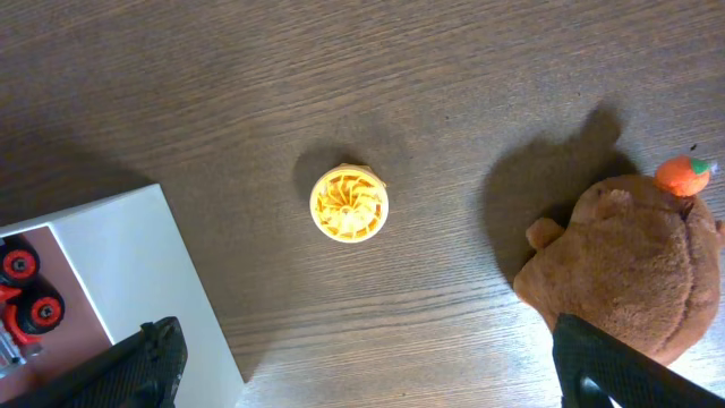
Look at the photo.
Is the brown plush at pixel 623,271 inside a full-height crop that spans from the image's right edge to the gripper? yes
Seen from the camera, to align the gripper with the brown plush at pixel 623,271, should I move the brown plush at pixel 623,271 left or right? left
